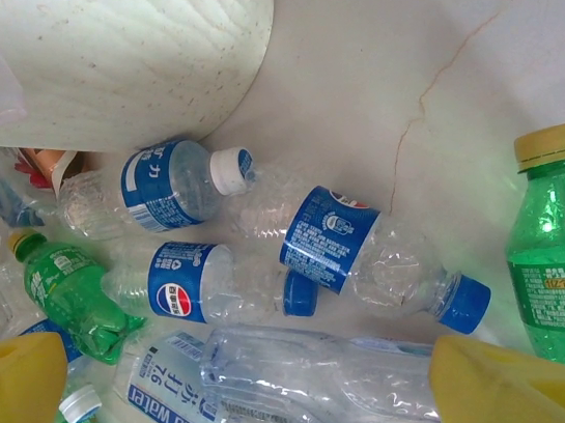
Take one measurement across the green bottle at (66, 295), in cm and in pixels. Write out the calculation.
Physical size ≈ 5.6 cm
Endpoints: (48, 314), (97, 264)
Size in the image = √((97 − 48)² + (314 − 264)²) = 70 px
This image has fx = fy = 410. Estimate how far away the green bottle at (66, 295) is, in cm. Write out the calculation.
Depth = focal length × physical size / size in the image = 410 × 5.6 / 70 = 32.8 cm
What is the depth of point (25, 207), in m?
0.370
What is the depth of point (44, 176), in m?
0.370
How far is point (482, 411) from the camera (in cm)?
7.5
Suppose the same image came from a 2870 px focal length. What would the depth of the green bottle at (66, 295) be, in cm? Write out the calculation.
Depth = focal length × physical size / size in the image = 2870 × 5.6 / 70 = 229.6 cm
